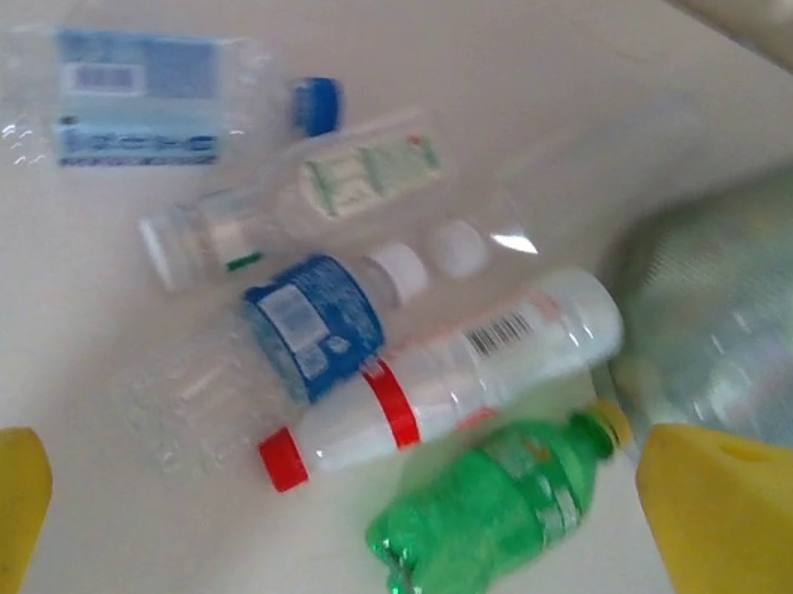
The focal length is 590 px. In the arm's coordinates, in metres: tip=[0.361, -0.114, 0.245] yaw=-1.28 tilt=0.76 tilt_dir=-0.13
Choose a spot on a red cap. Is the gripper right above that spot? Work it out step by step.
Red cap: pixel (280, 455)
Where the gripper would land: (189, 407)
Offset right in the image ≈ 0.044 m
Offset up in the image ≈ -0.023 m
Image right, in the arm's axes = (cos(yaw), sin(yaw)) = (cos(-1.28), sin(-1.28)) = (0.287, -0.958)
Image up, in the arm's axes = (-sin(yaw), cos(yaw)) = (0.958, 0.287)
Move = offset right × image right + offset up × image up = 0.044 × (0.287, -0.958) + (-0.023) × (0.958, 0.287) = (-0.009, -0.049) m
Goal = tip + move = (0.361, -0.114) + (-0.009, -0.049) = (0.352, -0.163) m
Distance to move = √((-0.009)² + (-0.049)²) = 0.050 m
Lined up (within 0.02 m)? 0.050 ≥ 0.02, so no
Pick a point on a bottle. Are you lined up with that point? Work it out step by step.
Bottle: pixel (437, 384)
Where the gripper would land: (189, 407)
Offset right in the image ≈ 0.118 m
Offset up in the image ≈ 0.010 m
Image right, in the arm's axes = (cos(yaw), sin(yaw)) = (cos(-1.28), sin(-1.28)) = (0.287, -0.958)
Image up, in the arm's axes = (-sin(yaw), cos(yaw)) = (0.958, 0.287)
Move = offset right × image right + offset up × image up = 0.118 × (0.287, -0.958) + 0.010 × (0.958, 0.287) = (0.043, -0.110) m
Goal = tip + move = (0.361, -0.114) + (0.043, -0.110) = (0.404, -0.224) m
Distance to move = √(0.043² + (-0.110)²) = 0.118 m
Lined up (within 0.02 m)? 0.118 ≥ 0.02, so no
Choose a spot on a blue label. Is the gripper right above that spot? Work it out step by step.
Blue label: pixel (317, 324)
Where the gripper would land: (189, 407)
Offset right in the image ≈ 0.051 m
Offset up in the image ≈ 0.037 m
Image right, in the arm's axes = (cos(yaw), sin(yaw)) = (cos(-1.28), sin(-1.28)) = (0.287, -0.958)
Image up, in the arm's axes = (-sin(yaw), cos(yaw)) = (0.958, 0.287)
Move = offset right × image right + offset up × image up = 0.051 × (0.287, -0.958) + 0.037 × (0.958, 0.287) = (0.050, -0.038) m
Goal = tip + move = (0.361, -0.114) + (0.050, -0.038) = (0.411, -0.152) m
Distance to move = √(0.050² + (-0.038)²) = 0.063 m
Lined up (within 0.02 m)? 0.063 ≥ 0.02, so no
